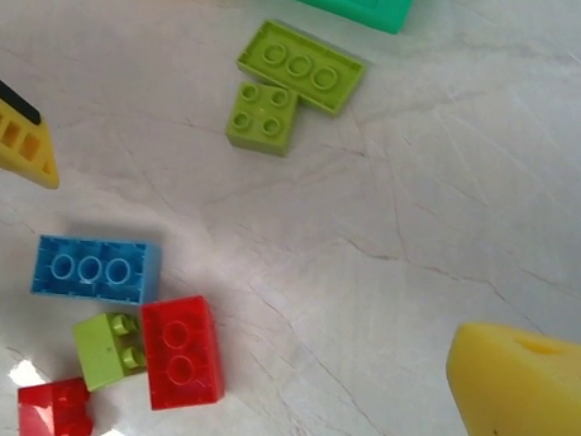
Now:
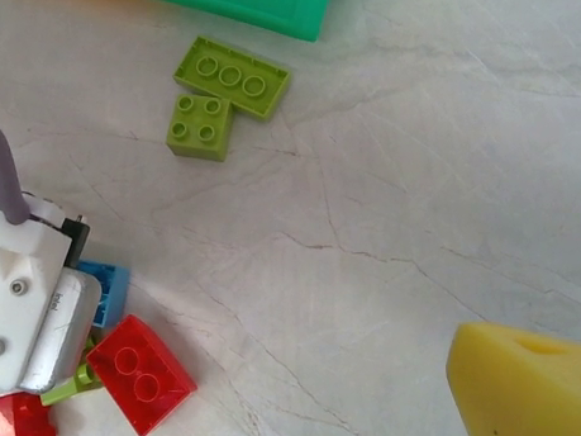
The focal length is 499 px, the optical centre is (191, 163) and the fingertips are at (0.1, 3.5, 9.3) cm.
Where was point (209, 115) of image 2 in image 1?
[274, 107]
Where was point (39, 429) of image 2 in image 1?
[77, 420]
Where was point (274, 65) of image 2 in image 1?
[346, 56]
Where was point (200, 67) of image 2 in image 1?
[266, 54]
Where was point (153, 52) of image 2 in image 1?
[216, 34]
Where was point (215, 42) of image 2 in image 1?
[284, 28]
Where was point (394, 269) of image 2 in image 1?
[467, 289]
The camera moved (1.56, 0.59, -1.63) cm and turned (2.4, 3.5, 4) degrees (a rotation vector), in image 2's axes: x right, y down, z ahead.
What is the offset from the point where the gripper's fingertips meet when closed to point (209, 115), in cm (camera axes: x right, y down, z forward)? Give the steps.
Same point in image 1: (274, 107)
Lens distortion: small
Without the rotation = (274, 107) rotated by (-2.4, -3.5, -4) degrees = (239, 124)
Parallax in x = 239 - 209 = 30 px
Pixels from centre = 239 - 191 = 48 px
Depth = (focal length × move right - pixels from centre × move ahead) / parallax = (499 × 1.56 - 48 × (-1.63)) / 30 = (778.44 - (-78.24)) / 30 = 856.68 / 30 = 28.6 cm
Right of the camera = (x - centre x) × depth / focal length = (209 - 191) × 28.6 / 499 = 1.0 cm
Down from the camera = (y - centre y) × depth / focal length = (115 - 163) × 28.6 / 499 = -2.8 cm
Offset = (right, down, depth) - fingertips = (1.0, -2.8, 28.6) - (0.1, 3.5, 9.3) = (0.9, -6.3, 19.3) cm
Between the fingers? no
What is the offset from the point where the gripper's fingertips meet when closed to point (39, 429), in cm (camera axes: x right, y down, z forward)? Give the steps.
Same point in image 1: (77, 420)
Lens distortion: small
Without the rotation = (77, 420) rotated by (-2.4, -3.5, -4) degrees = (61, 460)
Parallax in y = 460 - 429 = 31 px
Pixels from centre = 460 - 163 = 297 px
Depth = (focal length × move down - pixels from centre × move ahead) / parallax = (499 × 0.59 - 297 × (-1.63)) / 31 = (294.41 - (-484.11)) / 31 = 778.52 / 31 = 25.1 cm
Right of the camera = (x - centre x) × depth / focal length = (39 - 191) × 25.1 / 499 = -7.6 cm
Down from the camera = (y - centre y) × depth / focal length = (429 - 163) × 25.1 / 499 = 13.4 cm
Offset = (right, down, depth) - fingertips = (-7.6, 13.4, 25.1) - (0.1, 3.5, 9.3) = (-7.7, 9.9, 15.8) cm
Between the fingers? no
